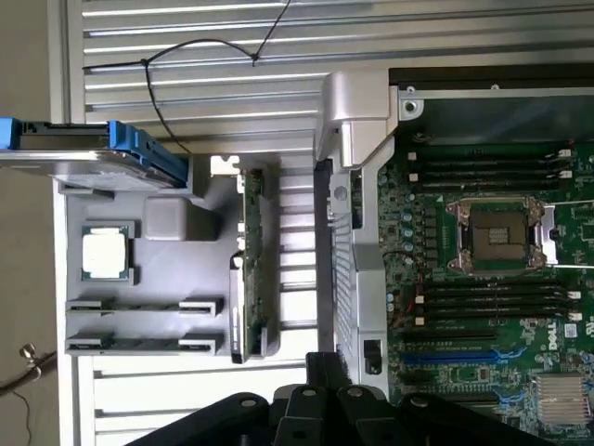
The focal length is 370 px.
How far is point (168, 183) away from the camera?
325mm

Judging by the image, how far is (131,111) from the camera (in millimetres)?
387

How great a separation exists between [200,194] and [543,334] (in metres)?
0.367

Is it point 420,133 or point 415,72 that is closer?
point 415,72

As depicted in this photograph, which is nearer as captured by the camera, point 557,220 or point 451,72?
point 451,72

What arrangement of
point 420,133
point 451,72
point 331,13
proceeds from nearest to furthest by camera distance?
point 451,72, point 420,133, point 331,13

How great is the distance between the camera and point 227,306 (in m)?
0.368

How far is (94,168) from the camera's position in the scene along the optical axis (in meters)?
0.258

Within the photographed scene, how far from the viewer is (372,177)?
228mm

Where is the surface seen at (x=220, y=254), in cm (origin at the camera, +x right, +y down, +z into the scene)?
(-7.7, 2.7, 37.1)

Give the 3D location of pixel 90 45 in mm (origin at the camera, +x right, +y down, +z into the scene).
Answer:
(-223, -198, 392)

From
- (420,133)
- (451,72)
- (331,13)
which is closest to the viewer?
(451,72)

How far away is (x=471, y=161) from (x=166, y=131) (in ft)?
1.033

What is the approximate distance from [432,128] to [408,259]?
124mm

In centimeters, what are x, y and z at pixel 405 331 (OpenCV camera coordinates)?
(10.7, 10.2, 35.8)

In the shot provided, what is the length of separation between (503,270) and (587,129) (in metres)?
0.143

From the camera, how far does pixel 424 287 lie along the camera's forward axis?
0.356m

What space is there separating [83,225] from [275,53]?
267 mm

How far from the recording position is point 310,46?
1.273 ft

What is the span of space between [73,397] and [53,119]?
0.964 feet

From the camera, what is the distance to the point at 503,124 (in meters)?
0.288

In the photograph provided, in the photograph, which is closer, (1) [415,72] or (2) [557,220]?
(1) [415,72]

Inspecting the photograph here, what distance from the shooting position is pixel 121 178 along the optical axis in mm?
290
